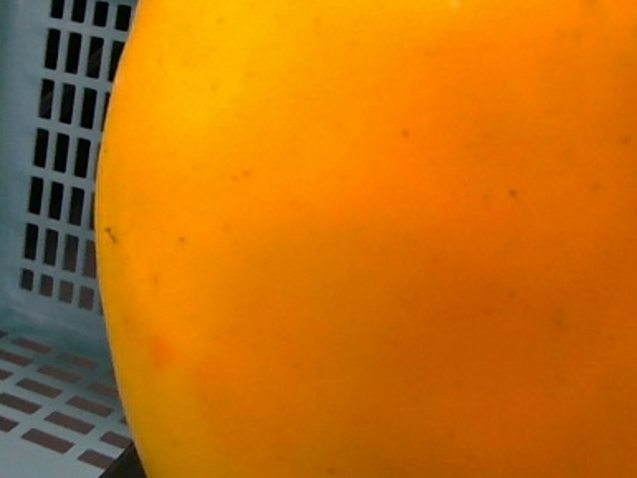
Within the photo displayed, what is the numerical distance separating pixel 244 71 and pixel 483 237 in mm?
26

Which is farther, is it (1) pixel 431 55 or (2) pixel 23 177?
(2) pixel 23 177

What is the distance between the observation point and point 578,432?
0.060 metres

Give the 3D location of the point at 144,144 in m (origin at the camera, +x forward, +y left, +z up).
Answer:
(0.064, 0.017, 0.009)

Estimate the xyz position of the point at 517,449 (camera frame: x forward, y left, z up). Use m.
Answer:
(0.059, -0.018, -0.019)

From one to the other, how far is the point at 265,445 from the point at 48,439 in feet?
0.864

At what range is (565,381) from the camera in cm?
5.9

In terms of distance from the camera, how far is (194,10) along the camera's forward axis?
6.2 cm

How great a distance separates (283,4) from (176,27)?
1.2 centimetres

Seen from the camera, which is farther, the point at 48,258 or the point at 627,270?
the point at 48,258

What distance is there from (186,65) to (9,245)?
13.43 inches

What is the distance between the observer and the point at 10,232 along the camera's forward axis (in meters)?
0.363

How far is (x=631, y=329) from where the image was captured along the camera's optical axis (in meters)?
0.060

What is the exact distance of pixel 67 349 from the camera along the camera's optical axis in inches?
14.02

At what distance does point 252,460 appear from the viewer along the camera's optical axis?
2.42 inches

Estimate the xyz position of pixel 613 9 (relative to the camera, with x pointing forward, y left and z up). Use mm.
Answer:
(58, -27, 21)

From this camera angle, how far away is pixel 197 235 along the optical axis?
0.200 ft

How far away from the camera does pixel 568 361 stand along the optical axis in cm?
5.9

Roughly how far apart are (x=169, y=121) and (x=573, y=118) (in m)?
0.037

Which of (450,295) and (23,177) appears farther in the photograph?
(23,177)
